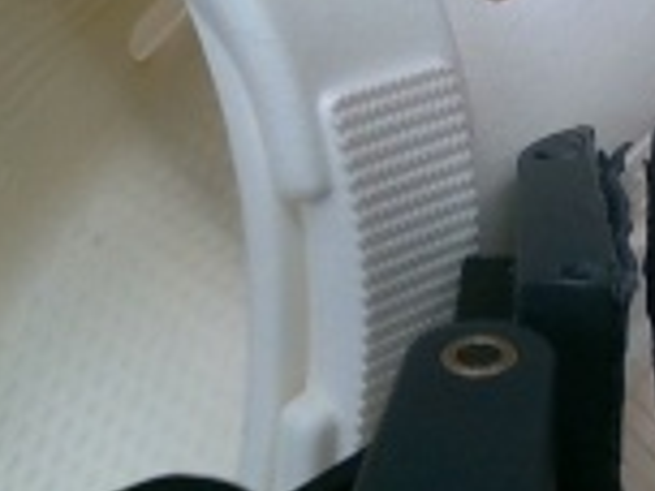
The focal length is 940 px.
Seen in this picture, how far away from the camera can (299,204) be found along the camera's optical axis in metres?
0.090

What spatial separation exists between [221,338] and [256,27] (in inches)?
4.08

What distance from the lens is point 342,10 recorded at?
86mm

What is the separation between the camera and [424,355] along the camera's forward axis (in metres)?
0.073

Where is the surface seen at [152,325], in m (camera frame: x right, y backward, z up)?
(-0.030, -0.182, -0.014)

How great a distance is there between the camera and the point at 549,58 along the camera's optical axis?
0.340 feet

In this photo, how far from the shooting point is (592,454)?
7.7 cm

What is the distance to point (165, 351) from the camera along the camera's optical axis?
0.181 metres

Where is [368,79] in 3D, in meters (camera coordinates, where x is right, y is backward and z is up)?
(0.004, -0.086, 0.015)

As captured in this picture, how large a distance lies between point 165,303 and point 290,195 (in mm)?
99

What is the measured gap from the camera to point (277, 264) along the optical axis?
94mm

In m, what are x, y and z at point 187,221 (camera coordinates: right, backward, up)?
(-0.025, -0.186, 0.005)

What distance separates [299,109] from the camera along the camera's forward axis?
0.276 ft

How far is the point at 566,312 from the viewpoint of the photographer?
0.075m
